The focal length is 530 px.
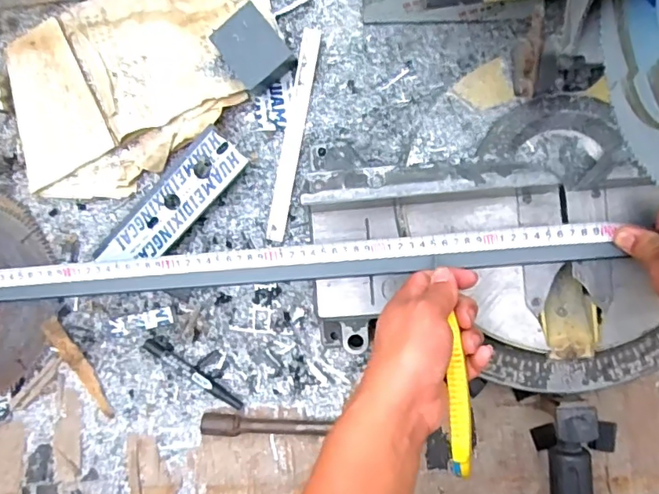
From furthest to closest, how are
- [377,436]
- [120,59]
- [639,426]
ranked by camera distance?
[120,59], [639,426], [377,436]

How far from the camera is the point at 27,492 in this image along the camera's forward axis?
62.1cm

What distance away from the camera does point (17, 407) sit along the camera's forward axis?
2.076 ft

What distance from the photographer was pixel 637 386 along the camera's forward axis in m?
0.55

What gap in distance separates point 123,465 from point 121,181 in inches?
13.02

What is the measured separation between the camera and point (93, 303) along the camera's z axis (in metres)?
0.63

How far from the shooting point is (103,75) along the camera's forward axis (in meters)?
0.63

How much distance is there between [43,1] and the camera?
0.67 metres

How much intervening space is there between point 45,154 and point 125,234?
0.16 metres

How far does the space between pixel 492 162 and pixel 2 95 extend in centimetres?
58.7

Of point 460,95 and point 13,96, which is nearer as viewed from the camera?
point 460,95

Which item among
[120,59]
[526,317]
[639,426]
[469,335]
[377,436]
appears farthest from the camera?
[120,59]

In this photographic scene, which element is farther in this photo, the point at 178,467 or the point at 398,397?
the point at 178,467

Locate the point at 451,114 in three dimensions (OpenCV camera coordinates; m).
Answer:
(0.116, -0.125, 0.503)

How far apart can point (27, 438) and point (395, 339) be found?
499 mm

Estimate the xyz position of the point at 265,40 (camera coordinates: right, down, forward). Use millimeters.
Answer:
(-69, -224, 575)

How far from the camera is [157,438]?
0.61 m

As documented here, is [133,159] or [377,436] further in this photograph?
[133,159]

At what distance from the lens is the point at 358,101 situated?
58.7 centimetres

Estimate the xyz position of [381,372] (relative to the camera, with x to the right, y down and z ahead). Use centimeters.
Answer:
(3.7, 8.8, 37.5)

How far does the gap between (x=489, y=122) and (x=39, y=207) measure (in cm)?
54.3

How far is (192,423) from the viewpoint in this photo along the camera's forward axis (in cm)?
61.2

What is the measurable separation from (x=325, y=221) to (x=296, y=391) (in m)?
0.20
